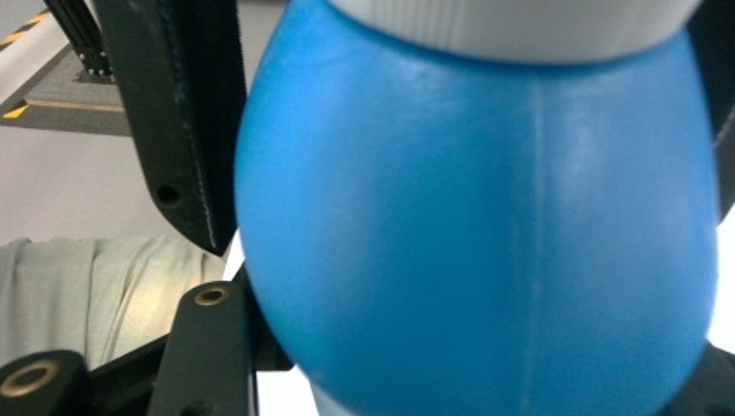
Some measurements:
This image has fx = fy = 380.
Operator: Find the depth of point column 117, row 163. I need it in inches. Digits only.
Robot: 47.3
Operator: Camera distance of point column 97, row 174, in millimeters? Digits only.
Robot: 1174
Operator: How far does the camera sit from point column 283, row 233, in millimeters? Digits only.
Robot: 62
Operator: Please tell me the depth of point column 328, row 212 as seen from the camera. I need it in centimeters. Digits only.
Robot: 5.7
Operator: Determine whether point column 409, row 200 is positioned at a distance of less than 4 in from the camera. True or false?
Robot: true
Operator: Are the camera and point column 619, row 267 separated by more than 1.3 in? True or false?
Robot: true
